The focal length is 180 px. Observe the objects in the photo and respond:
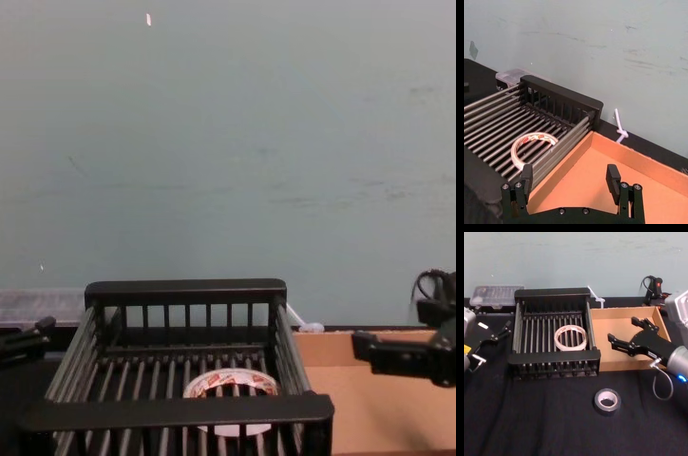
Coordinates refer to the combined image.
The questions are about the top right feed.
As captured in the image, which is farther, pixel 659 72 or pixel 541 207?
pixel 659 72

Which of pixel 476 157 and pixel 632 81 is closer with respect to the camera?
pixel 476 157

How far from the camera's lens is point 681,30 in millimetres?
318

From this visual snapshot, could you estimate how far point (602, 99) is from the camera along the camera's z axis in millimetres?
461

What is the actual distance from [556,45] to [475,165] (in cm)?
36.5

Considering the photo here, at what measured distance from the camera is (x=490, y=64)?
70.1cm

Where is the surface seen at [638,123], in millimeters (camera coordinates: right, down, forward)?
(143, 26, 430)

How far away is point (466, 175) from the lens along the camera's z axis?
0.658 ft

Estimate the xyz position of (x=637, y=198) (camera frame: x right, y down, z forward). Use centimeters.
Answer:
(4.9, 6.9, 14.8)

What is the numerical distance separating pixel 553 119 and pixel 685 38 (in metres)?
0.299

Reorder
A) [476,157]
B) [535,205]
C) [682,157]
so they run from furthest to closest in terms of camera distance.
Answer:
[682,157] > [535,205] > [476,157]

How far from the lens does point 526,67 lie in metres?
0.585

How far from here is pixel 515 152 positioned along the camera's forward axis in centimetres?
31.8

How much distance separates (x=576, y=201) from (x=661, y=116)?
9.72 inches

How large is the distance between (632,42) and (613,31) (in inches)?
1.84

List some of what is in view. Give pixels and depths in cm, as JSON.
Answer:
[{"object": "black box", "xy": [561, 98], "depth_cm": 39.2}]

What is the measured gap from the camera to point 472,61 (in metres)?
0.752

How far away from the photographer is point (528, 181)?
157 mm
